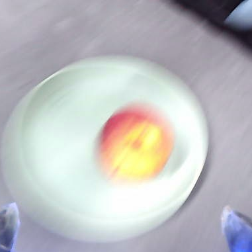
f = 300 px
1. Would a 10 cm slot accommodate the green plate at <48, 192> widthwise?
No
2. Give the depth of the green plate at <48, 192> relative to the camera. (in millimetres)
Roughly 315 mm
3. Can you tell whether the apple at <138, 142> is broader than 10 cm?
No
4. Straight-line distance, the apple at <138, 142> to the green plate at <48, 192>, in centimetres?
Roughly 11.7 cm
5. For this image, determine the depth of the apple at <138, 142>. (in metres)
Roughly 0.260 m
